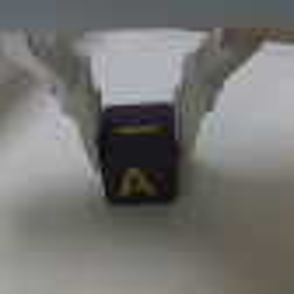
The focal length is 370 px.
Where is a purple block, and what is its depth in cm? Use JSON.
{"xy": [138, 148], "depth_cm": 17.1}
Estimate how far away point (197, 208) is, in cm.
18.0
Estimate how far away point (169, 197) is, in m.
0.181
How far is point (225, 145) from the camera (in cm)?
20.5
